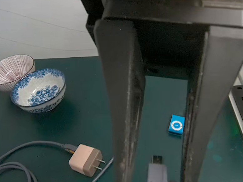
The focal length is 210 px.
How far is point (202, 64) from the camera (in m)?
0.099
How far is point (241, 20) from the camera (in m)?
0.098
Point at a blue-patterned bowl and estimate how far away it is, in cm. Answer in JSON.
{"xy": [38, 91], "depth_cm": 52.0}
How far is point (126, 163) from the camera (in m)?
0.109
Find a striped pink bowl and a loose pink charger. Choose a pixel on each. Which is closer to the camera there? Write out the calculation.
Striped pink bowl: at (9, 70), depth ≈ 55.6 cm
Loose pink charger: at (86, 159), depth ≈ 37.1 cm
Depths: 37.1 < 55.6
Closer to the camera: loose pink charger
